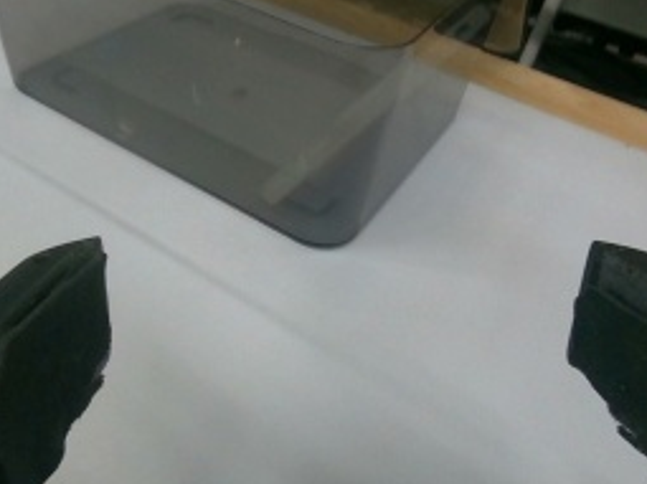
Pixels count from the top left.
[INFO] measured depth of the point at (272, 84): 205 millimeters
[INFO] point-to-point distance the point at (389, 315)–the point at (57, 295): 173 millimeters
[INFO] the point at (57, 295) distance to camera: 72 millimeters
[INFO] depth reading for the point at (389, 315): 231 millimeters
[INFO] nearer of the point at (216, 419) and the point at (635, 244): the point at (216, 419)
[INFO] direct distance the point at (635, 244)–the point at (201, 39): 232 millimeters
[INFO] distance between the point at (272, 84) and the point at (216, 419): 123 millimeters
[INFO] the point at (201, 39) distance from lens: 209 millimeters
